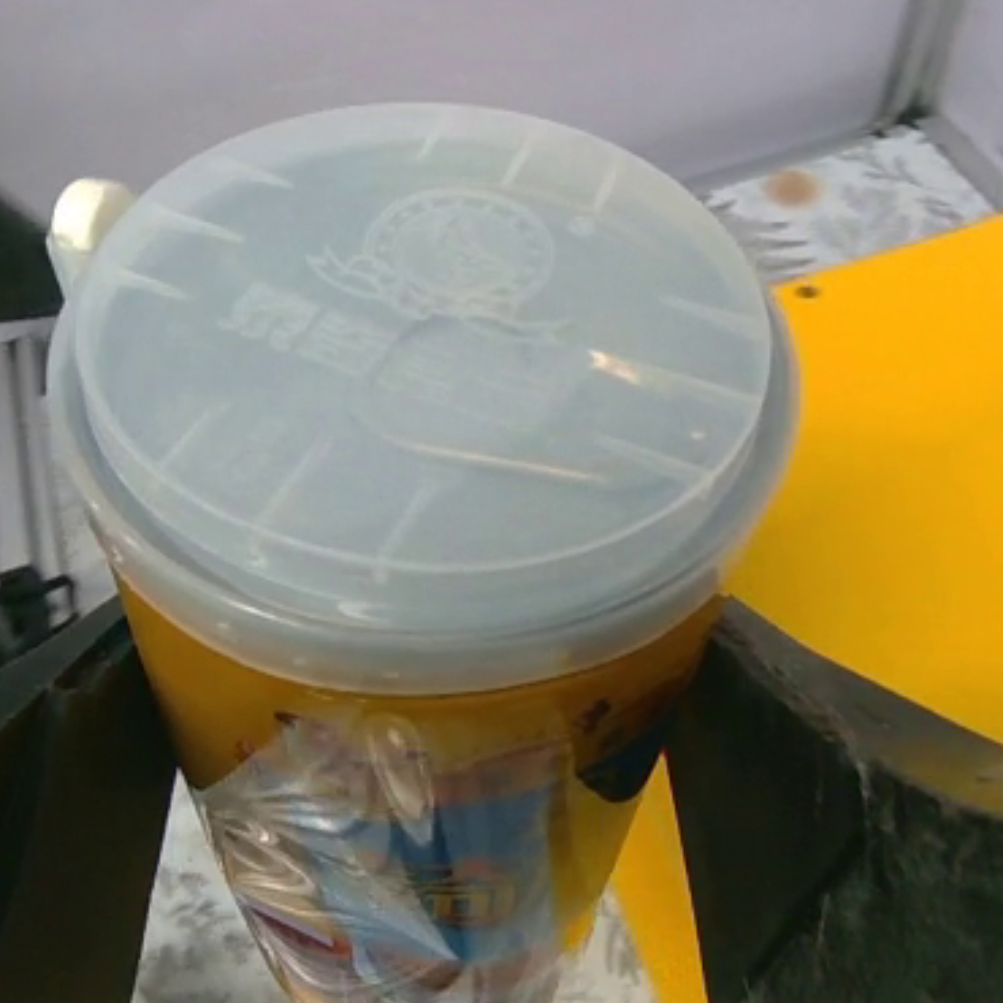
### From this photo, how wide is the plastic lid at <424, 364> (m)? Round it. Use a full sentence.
In reality, the plastic lid at <424, 364> is 0.06 metres wide.

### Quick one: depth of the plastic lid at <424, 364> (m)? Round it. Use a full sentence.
The z-distance from the camera to the plastic lid at <424, 364> is 0.09 metres.

